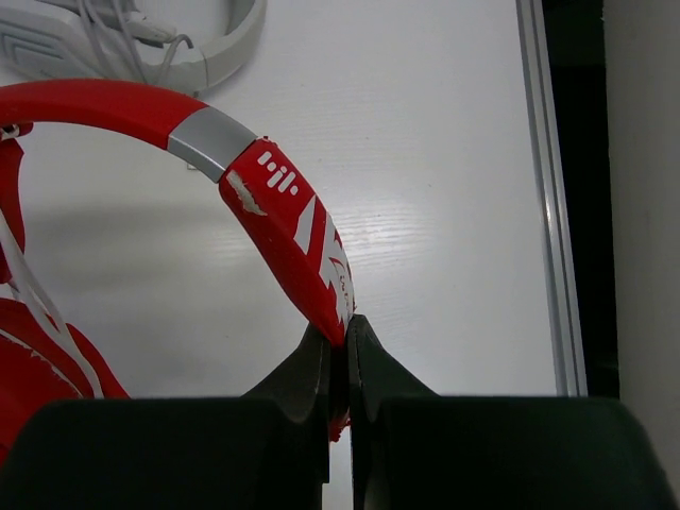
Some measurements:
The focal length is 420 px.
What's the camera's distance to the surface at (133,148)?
340 mm
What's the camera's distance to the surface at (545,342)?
421 mm
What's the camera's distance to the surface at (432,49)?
395 mm
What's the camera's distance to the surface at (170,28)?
274 mm
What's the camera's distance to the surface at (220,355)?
354 mm
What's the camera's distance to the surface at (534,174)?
419 mm
